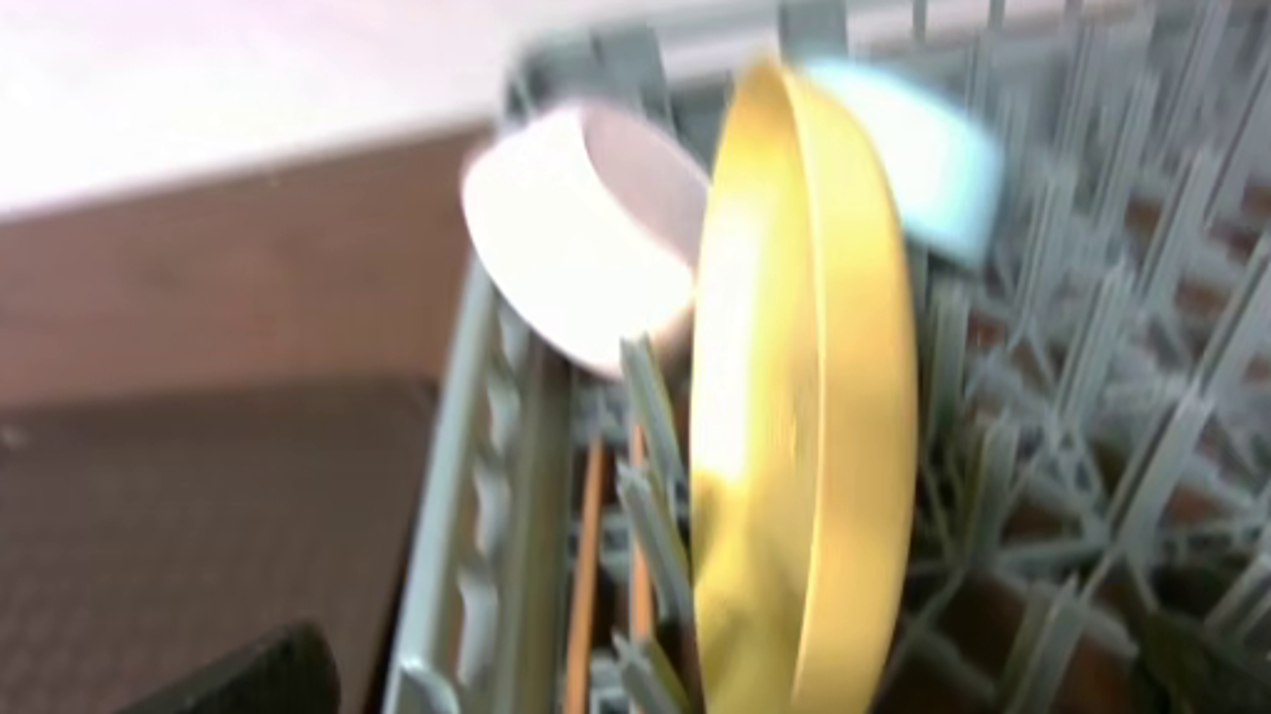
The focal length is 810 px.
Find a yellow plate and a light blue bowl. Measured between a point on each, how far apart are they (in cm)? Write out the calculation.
Yellow plate: pixel (779, 409), depth ≈ 26.6 cm
Light blue bowl: pixel (938, 150), depth ≈ 29.5 cm
Gap across the image ≈ 11.2 cm
Depth gap = 29.5 - 26.6 = 2.9 cm
Total distance = √(gap across the image² + depth gap²) = √(11.2² + 2.9²) = 11.6 cm
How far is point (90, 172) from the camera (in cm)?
55.4
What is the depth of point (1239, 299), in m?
0.280
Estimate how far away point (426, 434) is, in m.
0.376
